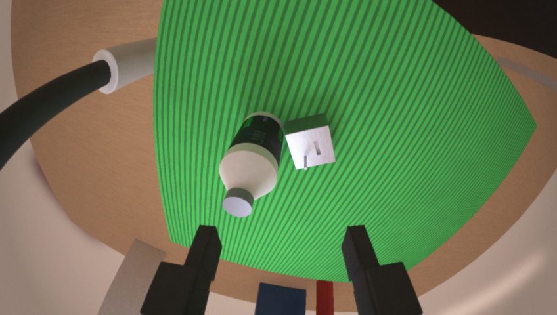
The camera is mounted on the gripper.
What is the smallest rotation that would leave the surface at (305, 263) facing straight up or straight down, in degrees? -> 0 deg
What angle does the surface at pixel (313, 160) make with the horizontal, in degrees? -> 0 deg
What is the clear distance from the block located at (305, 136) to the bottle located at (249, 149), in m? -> 0.008 meters
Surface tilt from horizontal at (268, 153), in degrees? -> 90 deg
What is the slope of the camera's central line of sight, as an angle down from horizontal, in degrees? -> 55 deg
